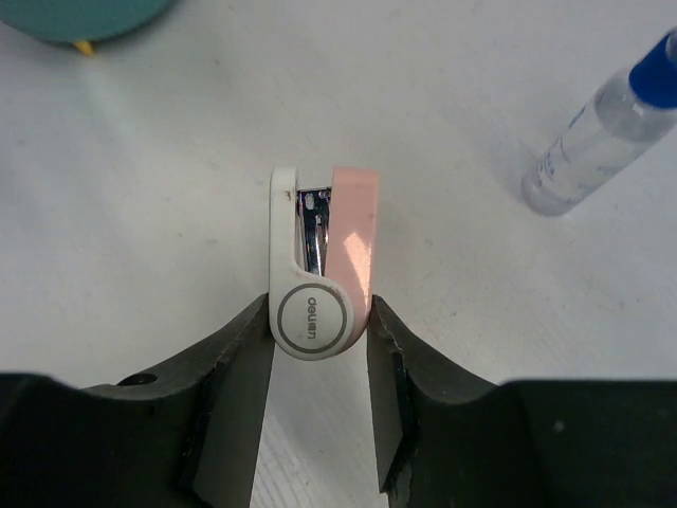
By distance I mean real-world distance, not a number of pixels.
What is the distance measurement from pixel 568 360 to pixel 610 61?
197 mm

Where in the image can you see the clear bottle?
(598, 127)

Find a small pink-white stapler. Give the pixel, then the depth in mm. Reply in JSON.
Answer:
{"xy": [321, 270], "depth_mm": 129}

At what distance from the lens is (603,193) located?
23.9 centimetres

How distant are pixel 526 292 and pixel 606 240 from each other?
0.057 metres

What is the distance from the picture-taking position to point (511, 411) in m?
0.035

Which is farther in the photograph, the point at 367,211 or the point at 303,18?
the point at 303,18

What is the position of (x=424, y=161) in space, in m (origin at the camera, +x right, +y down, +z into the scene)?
(0.051, -0.059, 0.247)

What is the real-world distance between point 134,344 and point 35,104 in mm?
176

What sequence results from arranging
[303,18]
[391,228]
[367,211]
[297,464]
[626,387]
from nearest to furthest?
[626,387]
[367,211]
[297,464]
[391,228]
[303,18]

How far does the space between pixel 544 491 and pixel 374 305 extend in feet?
0.331

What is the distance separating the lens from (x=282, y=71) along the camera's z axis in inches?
10.56

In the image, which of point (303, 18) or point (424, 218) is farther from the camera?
point (303, 18)

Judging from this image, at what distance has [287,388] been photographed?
0.688ft

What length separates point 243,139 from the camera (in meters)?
0.254

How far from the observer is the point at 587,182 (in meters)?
0.197

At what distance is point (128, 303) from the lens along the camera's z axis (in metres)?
0.224

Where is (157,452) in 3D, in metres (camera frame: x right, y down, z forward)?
(-0.025, 0.026, 0.056)

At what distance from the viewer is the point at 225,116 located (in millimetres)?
259
